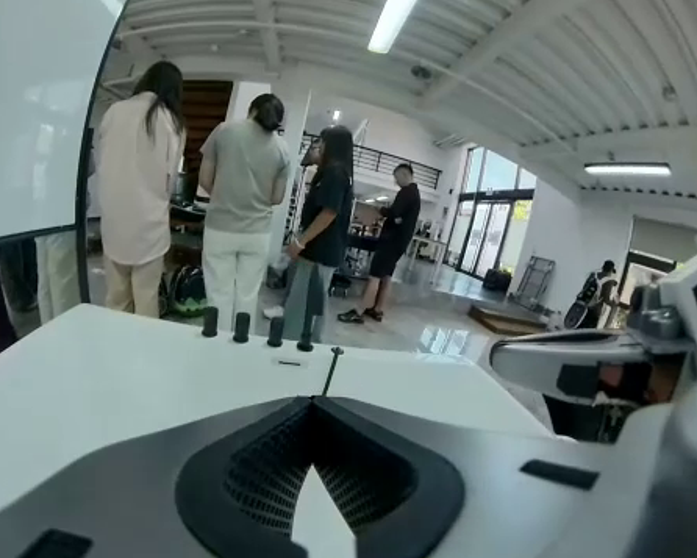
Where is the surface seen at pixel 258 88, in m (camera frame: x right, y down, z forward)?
(-1.094, -2.576, 2.507)

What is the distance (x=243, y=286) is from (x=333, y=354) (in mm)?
638

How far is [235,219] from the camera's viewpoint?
973 mm

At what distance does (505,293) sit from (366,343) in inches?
166.96

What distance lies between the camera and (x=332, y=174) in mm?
1186

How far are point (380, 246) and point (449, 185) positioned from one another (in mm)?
3453

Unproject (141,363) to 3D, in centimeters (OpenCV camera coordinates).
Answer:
(-58.9, 24.8, 50.0)

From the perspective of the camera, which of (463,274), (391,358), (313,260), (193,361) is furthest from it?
(463,274)

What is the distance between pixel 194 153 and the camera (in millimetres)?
3608

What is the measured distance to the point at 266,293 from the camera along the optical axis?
2.524m

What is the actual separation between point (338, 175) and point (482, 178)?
500.8 centimetres

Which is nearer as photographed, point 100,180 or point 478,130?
point 100,180

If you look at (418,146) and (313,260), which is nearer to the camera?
(313,260)

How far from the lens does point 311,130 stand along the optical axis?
3.744 meters

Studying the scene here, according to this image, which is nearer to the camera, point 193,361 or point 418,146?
point 193,361

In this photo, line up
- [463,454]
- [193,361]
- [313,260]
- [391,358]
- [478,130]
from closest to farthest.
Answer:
[463,454] → [193,361] → [391,358] → [313,260] → [478,130]

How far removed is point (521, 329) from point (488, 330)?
2.062 feet

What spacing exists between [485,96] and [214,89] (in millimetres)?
3721

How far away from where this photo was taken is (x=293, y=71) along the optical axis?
2.317 meters

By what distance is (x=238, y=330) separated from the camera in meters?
0.597

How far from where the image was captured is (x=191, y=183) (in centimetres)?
327.2

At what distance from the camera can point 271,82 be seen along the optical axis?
241.4cm

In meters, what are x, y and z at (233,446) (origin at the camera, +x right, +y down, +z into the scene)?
(-0.033, 0.051, 0.056)
